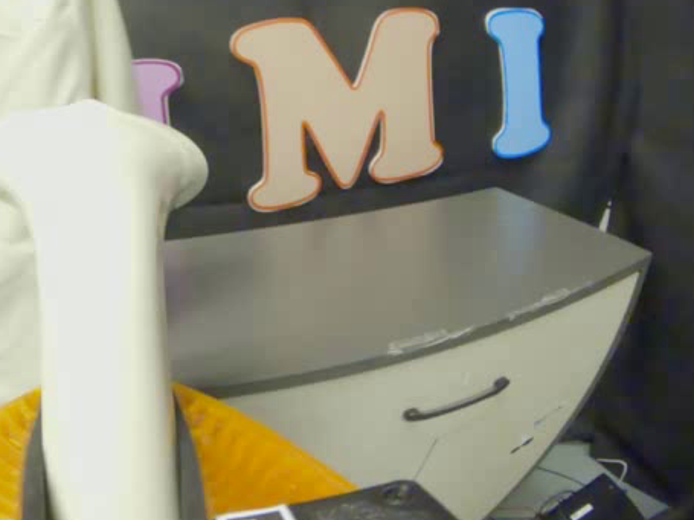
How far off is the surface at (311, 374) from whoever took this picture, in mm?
378 mm
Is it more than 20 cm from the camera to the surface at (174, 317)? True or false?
true
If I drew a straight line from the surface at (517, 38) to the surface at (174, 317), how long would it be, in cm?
82.2 cm
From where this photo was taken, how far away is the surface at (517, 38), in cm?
83.4 cm
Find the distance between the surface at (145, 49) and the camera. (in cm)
58.3 cm
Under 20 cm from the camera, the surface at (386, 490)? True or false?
true
